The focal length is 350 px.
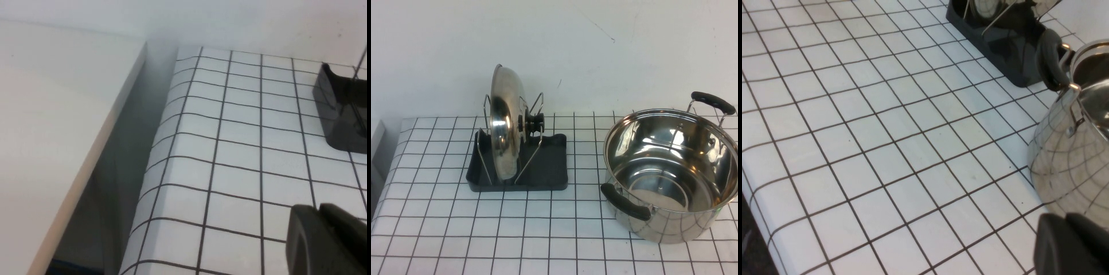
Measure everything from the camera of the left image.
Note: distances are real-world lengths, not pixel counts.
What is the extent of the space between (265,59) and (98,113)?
1.000ft

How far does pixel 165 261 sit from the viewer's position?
0.890 ft

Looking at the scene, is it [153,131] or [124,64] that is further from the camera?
[153,131]

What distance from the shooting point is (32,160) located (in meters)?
0.342

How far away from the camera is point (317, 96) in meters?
0.475

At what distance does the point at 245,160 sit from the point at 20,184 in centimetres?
22.2

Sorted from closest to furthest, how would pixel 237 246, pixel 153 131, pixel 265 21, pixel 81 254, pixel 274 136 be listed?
pixel 237 246 → pixel 274 136 → pixel 265 21 → pixel 153 131 → pixel 81 254

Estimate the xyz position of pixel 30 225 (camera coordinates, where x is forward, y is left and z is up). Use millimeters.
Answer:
(283, 122, -67)

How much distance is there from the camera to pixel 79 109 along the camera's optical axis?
16.50 inches

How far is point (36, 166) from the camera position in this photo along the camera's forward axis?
337 millimetres

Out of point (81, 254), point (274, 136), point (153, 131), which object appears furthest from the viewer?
point (81, 254)

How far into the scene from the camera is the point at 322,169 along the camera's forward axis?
37.0 cm

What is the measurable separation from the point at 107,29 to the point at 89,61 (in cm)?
11.3

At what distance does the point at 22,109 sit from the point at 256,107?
0.948 feet

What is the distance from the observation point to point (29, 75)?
0.470 meters

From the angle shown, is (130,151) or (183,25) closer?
(183,25)

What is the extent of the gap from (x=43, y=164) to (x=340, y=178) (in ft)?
0.980

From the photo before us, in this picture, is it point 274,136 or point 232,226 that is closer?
point 232,226

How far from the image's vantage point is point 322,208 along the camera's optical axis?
0.107 m

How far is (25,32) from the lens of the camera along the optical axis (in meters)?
0.578

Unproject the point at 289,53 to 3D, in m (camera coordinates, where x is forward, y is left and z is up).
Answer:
(0.590, -0.182, 0.150)

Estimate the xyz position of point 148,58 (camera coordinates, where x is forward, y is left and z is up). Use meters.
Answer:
(0.622, 0.059, 0.151)

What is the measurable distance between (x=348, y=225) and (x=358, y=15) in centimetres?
54.5
